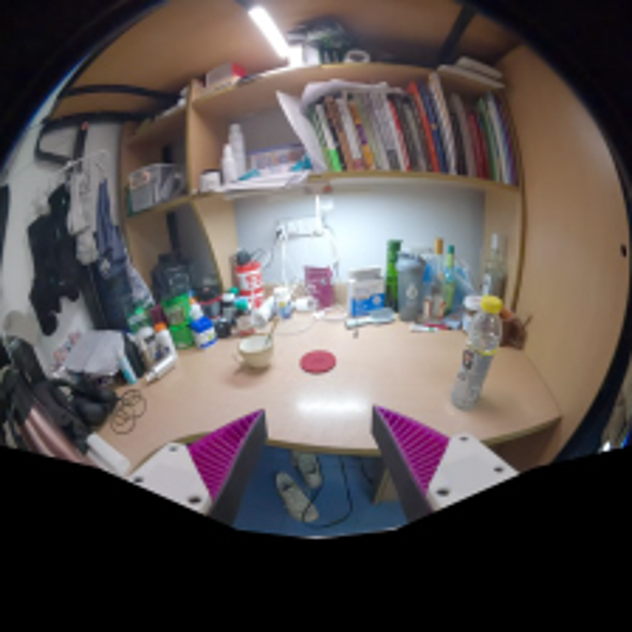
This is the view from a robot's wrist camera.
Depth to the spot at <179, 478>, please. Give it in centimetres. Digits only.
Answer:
6.6
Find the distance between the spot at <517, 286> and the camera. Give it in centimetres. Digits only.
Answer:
59.2
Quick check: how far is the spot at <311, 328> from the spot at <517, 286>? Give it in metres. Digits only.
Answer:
0.716
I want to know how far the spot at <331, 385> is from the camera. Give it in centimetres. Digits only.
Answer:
55.2
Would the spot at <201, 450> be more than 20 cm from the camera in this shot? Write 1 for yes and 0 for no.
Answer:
0
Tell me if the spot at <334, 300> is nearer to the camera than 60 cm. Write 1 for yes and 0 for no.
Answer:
0
